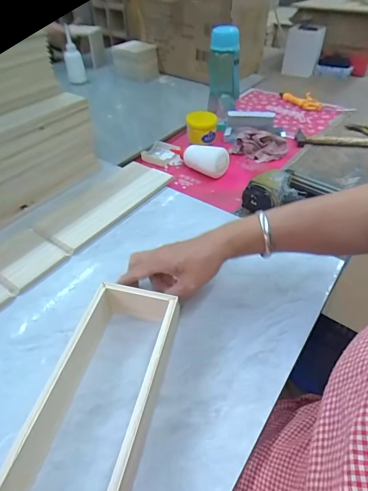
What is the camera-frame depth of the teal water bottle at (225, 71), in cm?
79.3
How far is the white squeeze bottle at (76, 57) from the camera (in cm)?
107.9
